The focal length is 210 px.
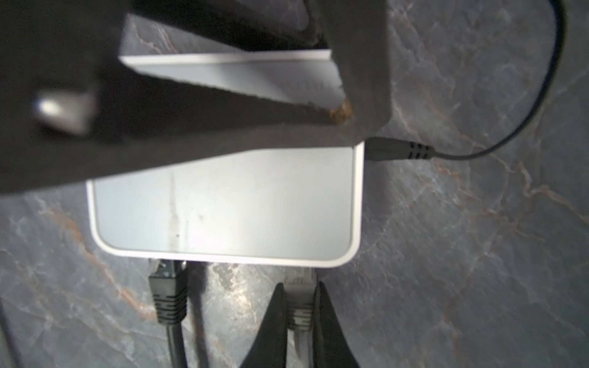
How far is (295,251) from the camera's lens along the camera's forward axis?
0.074 meters

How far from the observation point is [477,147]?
87 mm

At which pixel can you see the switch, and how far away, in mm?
[223, 207], 76 mm

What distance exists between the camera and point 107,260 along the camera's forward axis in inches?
4.22

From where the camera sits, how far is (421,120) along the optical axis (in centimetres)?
8.8

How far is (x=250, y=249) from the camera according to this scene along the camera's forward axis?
0.077 m

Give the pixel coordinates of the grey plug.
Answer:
(299, 313)

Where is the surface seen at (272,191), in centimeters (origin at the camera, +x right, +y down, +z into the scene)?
(-0.9, 0.5, 7.3)

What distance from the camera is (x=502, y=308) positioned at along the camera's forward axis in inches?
3.65

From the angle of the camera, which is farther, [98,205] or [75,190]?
[75,190]

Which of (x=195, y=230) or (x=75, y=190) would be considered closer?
(x=195, y=230)

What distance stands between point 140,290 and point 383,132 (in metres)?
0.141

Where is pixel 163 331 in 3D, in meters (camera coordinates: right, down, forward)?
(-0.071, 0.077, 0.109)

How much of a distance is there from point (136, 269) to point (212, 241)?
0.203 feet

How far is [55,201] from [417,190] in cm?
17.8

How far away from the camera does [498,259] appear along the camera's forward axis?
0.298 ft

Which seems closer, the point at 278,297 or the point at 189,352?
the point at 278,297

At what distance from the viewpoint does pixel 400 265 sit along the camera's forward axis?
0.310ft

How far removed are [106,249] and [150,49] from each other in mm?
84
